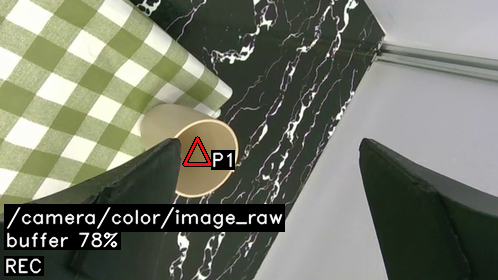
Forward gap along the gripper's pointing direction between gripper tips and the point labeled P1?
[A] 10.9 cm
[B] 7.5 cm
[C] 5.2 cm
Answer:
A
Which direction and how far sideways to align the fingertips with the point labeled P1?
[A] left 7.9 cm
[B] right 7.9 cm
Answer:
A
